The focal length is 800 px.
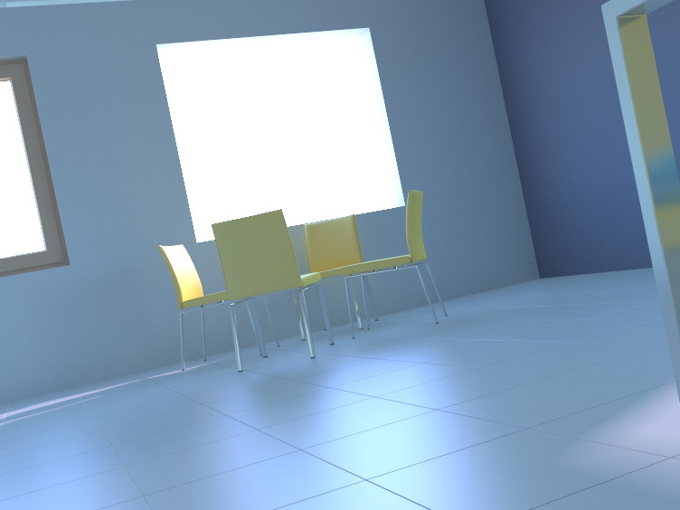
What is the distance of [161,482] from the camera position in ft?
5.80

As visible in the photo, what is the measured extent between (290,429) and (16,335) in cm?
312

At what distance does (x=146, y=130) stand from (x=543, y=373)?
3.56 metres

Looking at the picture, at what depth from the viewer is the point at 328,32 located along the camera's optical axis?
18.2 ft

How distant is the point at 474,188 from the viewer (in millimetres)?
5805

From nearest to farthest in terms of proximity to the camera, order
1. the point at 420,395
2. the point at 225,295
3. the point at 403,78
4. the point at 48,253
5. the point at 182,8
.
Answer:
1. the point at 420,395
2. the point at 225,295
3. the point at 48,253
4. the point at 182,8
5. the point at 403,78

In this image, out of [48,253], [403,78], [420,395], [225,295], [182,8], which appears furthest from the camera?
[403,78]

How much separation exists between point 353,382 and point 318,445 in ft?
2.85

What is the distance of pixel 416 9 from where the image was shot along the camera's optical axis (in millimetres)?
5761

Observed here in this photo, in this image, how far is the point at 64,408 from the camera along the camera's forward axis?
12.2 ft

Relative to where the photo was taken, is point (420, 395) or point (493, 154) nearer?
point (420, 395)

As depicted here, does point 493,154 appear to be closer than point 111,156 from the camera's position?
No

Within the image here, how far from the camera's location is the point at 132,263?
194 inches

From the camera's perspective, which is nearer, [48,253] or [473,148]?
[48,253]

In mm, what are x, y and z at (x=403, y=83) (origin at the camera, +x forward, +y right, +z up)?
(5675, 451, 1209)

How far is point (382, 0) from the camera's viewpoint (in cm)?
567

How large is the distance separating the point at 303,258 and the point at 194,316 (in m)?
0.81

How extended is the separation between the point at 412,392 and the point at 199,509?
0.89 m

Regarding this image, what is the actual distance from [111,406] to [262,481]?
201 cm

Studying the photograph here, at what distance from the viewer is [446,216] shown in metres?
5.71

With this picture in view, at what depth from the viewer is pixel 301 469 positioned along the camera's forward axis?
1614mm

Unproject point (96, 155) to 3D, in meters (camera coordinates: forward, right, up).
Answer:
(4.91, -1.47, 0.60)

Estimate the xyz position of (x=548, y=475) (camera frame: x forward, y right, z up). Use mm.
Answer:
(1242, 327, -346)
